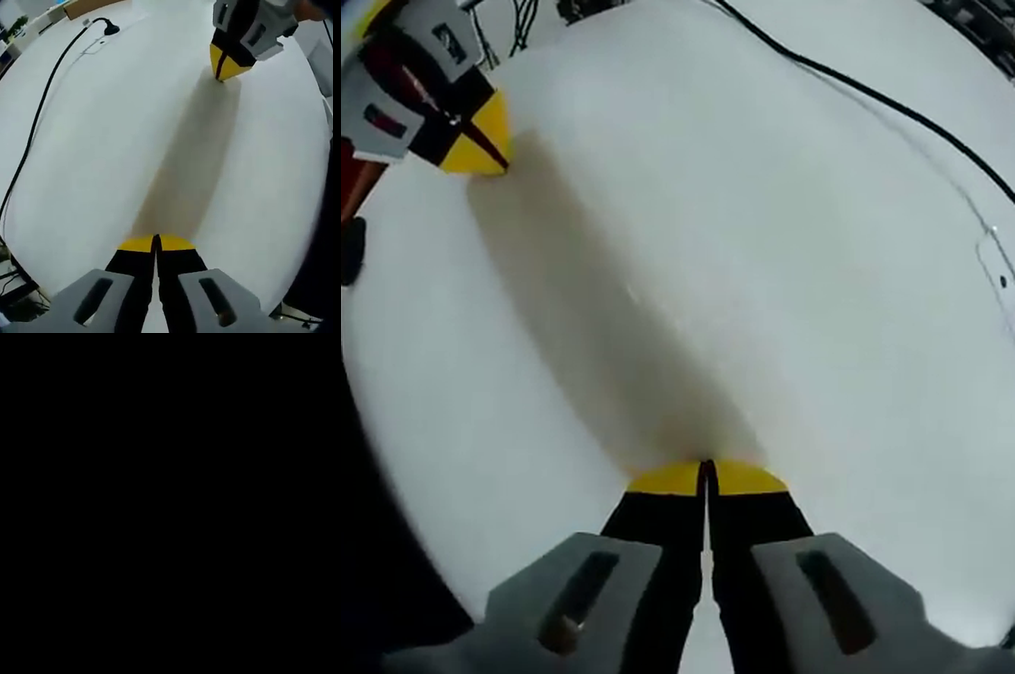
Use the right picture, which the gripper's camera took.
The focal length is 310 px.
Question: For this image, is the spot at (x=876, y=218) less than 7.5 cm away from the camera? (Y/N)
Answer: N

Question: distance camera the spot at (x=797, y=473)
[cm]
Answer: 14.3 cm

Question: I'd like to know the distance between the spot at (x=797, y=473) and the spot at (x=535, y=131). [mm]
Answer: 292 mm

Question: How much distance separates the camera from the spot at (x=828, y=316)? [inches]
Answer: 5.9 in

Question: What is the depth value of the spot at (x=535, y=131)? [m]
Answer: 0.182 m

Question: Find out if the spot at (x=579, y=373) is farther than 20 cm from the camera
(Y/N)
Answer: N

